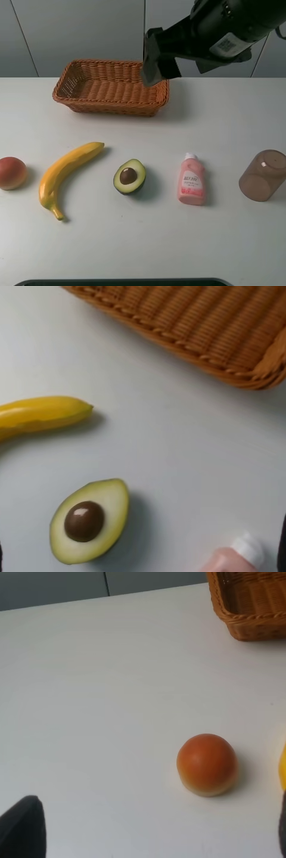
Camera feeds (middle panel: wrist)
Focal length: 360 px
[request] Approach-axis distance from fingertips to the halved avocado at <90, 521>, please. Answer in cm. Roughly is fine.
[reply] 17
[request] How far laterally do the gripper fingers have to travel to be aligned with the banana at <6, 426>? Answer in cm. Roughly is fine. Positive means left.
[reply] 12
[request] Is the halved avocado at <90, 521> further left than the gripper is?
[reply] Yes
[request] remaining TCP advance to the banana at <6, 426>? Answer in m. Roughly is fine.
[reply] 0.23
